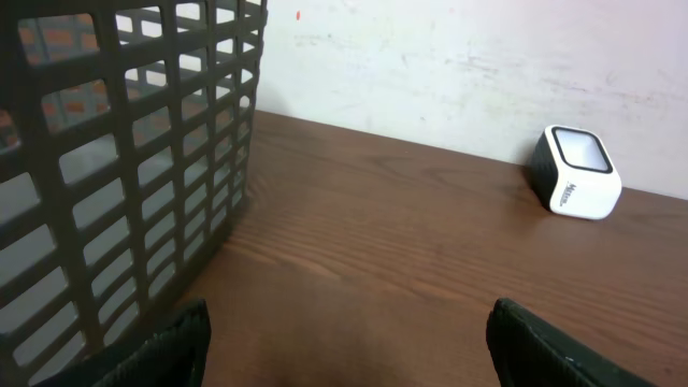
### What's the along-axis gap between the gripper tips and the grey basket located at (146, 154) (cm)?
About 9.0 cm

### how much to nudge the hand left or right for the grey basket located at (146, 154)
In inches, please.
Left by 3.8 in

